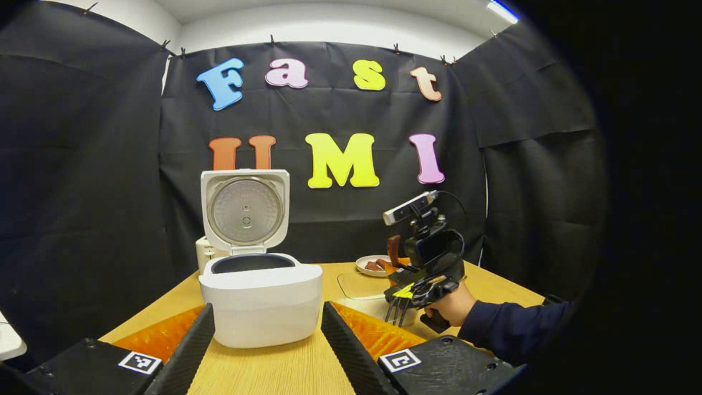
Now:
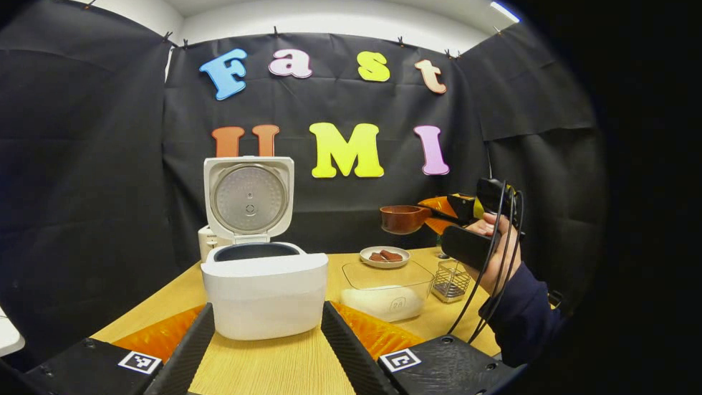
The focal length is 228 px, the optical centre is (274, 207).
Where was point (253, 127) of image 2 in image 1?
[249, 138]
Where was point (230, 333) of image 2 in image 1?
[227, 341]
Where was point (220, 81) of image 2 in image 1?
[217, 91]
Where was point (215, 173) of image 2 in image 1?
[212, 186]
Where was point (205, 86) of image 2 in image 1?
[203, 96]
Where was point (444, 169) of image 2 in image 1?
[439, 177]
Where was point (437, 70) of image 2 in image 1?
[432, 77]
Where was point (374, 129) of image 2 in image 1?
[369, 138]
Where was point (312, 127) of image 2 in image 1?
[308, 138]
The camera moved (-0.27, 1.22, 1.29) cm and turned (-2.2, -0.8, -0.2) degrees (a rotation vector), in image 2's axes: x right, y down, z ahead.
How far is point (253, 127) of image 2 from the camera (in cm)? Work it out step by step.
In image 1: (249, 138)
Lens distortion: too large to triangulate
Estimated depth ≈ 104.9 cm
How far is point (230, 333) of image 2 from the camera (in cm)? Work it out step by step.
In image 1: (227, 341)
Lens distortion: too large to triangulate
Estimated depth ≈ 34.4 cm
